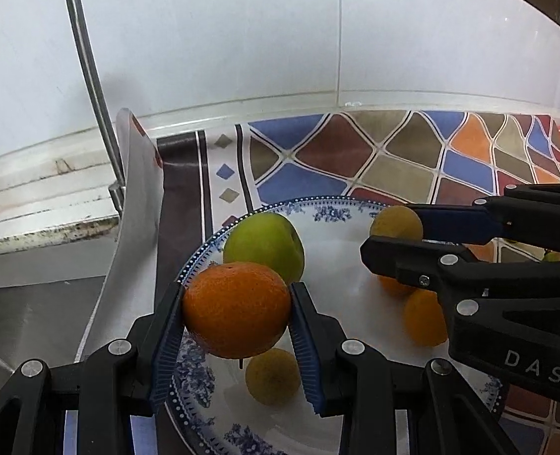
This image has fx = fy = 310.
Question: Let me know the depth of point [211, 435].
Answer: 11.5 centimeters

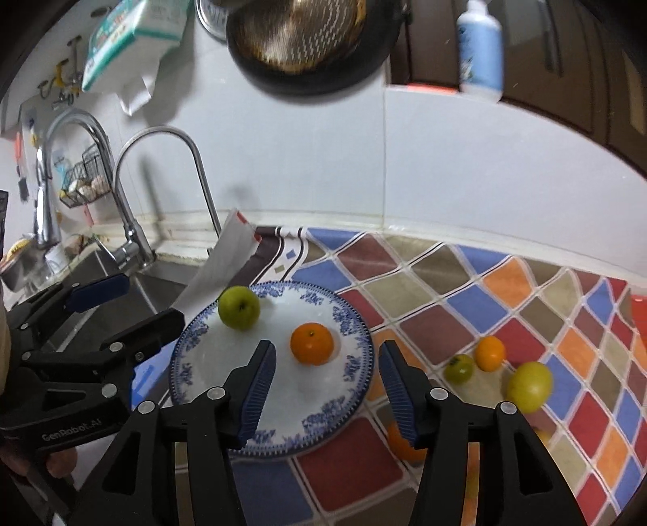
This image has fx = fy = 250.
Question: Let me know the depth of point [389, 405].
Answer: 19.8 centimeters

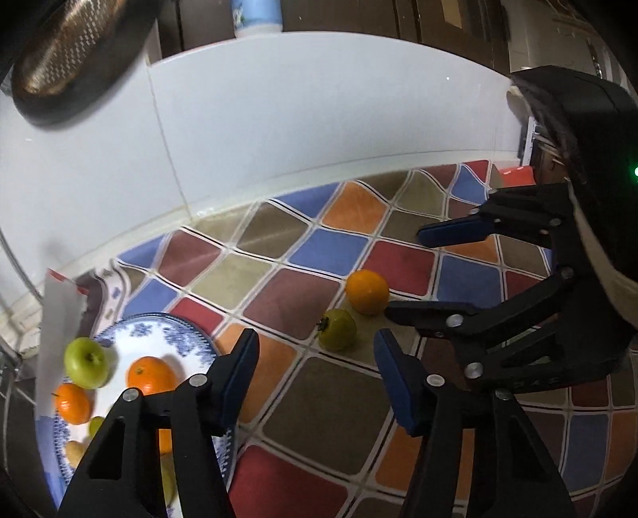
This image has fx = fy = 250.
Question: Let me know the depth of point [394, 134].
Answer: 30.2 centimeters

